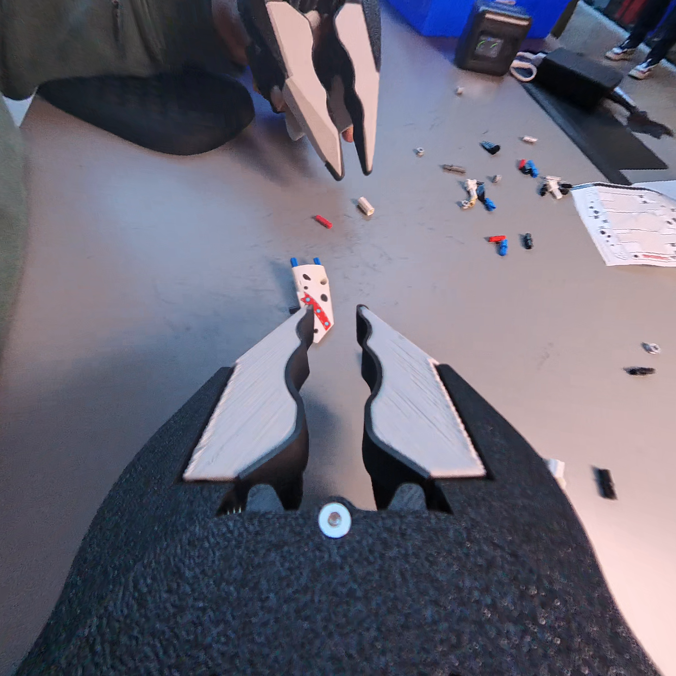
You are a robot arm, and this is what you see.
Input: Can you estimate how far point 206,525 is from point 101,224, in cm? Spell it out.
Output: twenty-five centimetres
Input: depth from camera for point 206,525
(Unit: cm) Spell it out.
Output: five centimetres
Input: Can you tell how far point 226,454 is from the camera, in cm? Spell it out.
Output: seven centimetres
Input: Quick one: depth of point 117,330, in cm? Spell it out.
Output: seventeen centimetres
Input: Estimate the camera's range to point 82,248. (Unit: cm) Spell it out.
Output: twenty centimetres
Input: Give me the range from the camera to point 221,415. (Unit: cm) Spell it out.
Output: eight centimetres
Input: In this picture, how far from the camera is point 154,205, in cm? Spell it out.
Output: twenty-two centimetres
